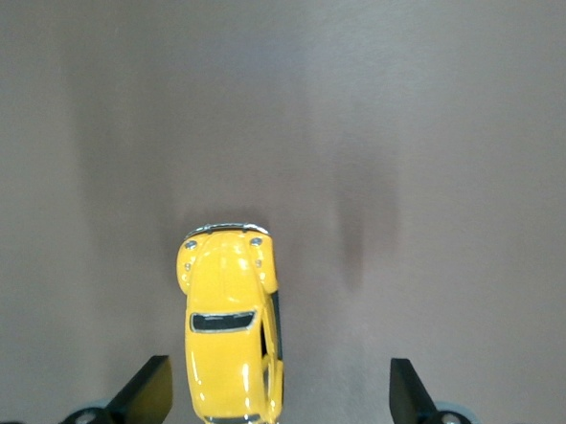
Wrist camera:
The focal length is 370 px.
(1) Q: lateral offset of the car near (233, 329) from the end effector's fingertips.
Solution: 2.1 cm to the left
